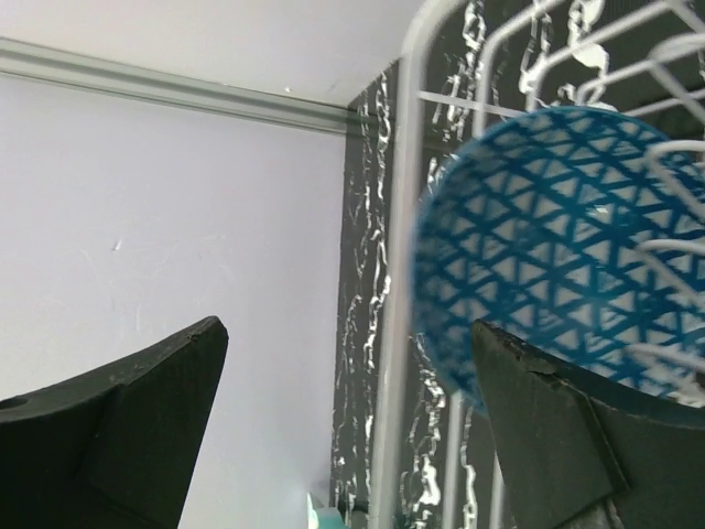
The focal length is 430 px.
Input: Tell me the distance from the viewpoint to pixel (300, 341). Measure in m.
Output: I'd say 0.587 m.
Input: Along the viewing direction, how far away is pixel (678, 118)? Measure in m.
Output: About 0.197 m.
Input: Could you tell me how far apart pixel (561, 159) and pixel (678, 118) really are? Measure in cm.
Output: Around 8.7 cm.
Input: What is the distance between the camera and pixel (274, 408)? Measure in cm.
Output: Its depth is about 57.6 cm.
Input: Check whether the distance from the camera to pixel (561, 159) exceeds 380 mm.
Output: No
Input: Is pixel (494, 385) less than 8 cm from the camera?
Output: No
